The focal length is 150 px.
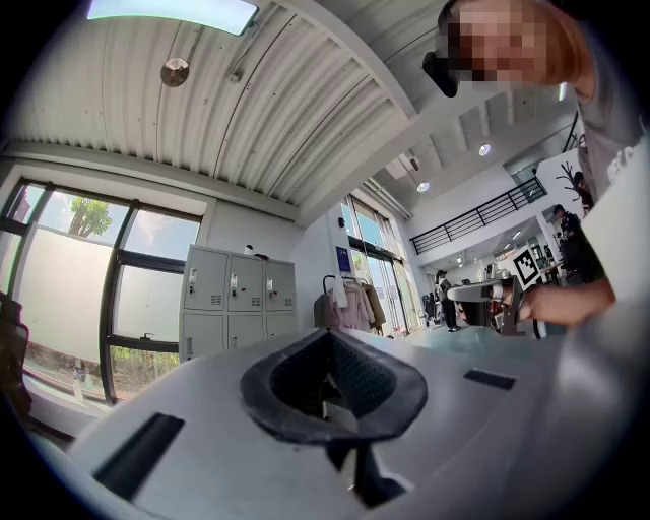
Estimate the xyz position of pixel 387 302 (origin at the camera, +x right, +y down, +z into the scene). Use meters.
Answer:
(1.649, 1.193, 3.851)

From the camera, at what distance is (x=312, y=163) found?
1598 mm

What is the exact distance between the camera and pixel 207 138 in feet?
3.404

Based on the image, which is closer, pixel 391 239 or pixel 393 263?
pixel 393 263

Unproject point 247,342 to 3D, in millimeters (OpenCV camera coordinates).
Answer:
(-553, 602, 932)

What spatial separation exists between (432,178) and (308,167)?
6989mm

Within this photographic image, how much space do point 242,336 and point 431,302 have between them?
5.079 metres

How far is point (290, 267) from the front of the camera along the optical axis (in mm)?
1437

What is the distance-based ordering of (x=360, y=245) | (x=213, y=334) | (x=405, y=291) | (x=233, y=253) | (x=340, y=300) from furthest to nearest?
(x=405, y=291) → (x=360, y=245) → (x=340, y=300) → (x=233, y=253) → (x=213, y=334)

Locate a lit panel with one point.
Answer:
(172, 11)

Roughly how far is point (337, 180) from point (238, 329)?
1.736 metres

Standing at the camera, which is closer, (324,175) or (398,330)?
(324,175)

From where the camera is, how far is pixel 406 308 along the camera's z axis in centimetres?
455.4

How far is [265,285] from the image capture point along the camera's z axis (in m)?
1.199

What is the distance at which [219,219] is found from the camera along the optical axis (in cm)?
152.1

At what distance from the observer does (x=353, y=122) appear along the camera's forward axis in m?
1.204

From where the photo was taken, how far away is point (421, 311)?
4.728 metres

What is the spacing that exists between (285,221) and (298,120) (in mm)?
1326
